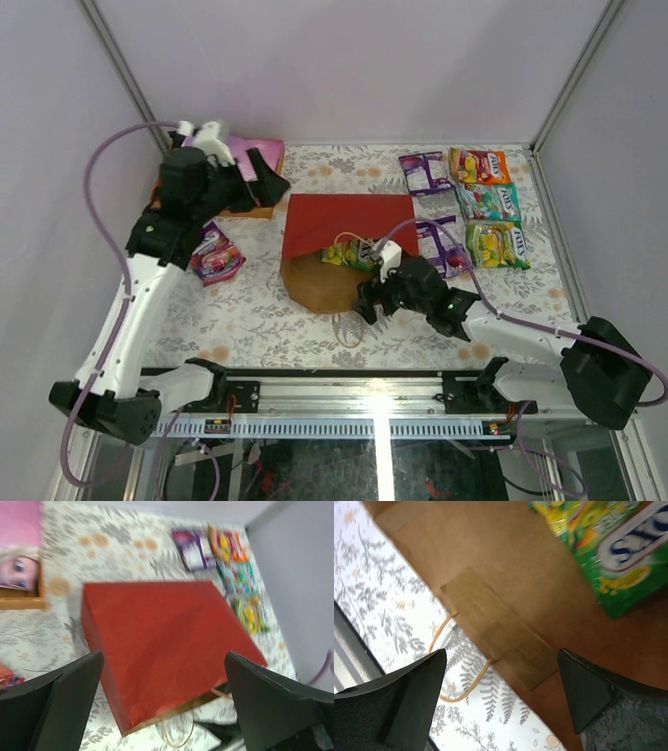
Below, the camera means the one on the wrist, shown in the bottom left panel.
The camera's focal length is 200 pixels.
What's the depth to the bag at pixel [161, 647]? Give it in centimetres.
The depth is 33.5 cm.
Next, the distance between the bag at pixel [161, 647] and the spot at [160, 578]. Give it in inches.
It comes to 12.0 in.
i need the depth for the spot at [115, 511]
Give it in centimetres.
Its depth is about 57.0 cm.
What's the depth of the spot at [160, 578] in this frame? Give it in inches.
I'd say 23.0 in.
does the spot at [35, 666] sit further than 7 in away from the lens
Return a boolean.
true
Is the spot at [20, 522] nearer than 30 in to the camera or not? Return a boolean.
true
